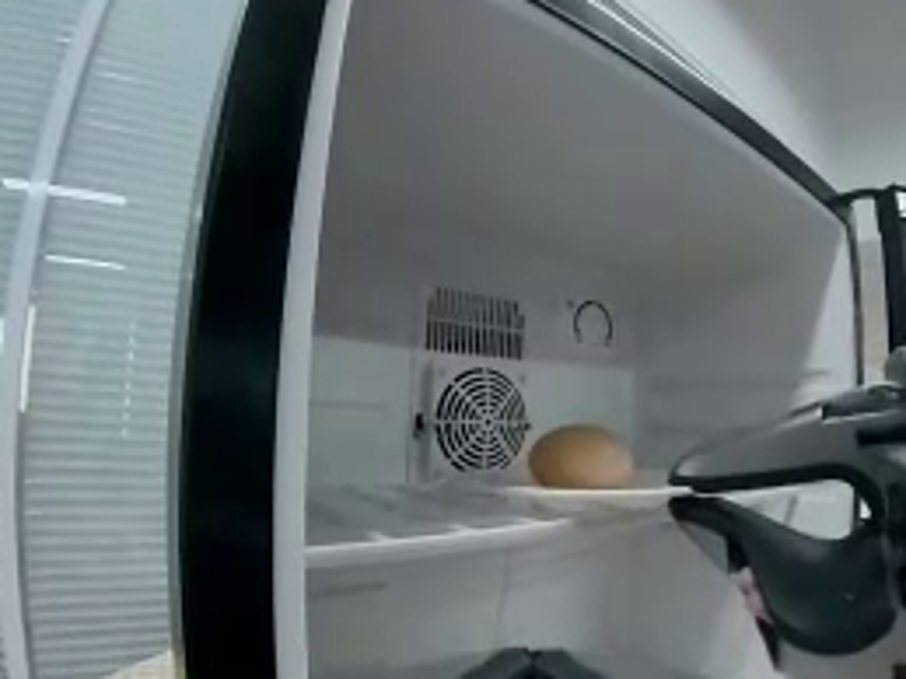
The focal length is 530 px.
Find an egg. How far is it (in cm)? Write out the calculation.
Position in the image: (582, 456)
Edge pixels: (529, 456), (631, 456)
Size in the image = 631 - 529 = 102 px
Physical size: about 5.7 cm
Distance = focal length * physical size / size in the image = 530 * 5.7 / 102 = 29.6 cm
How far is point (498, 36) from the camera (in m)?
0.18
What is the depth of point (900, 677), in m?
0.14
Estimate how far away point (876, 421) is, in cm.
18.1
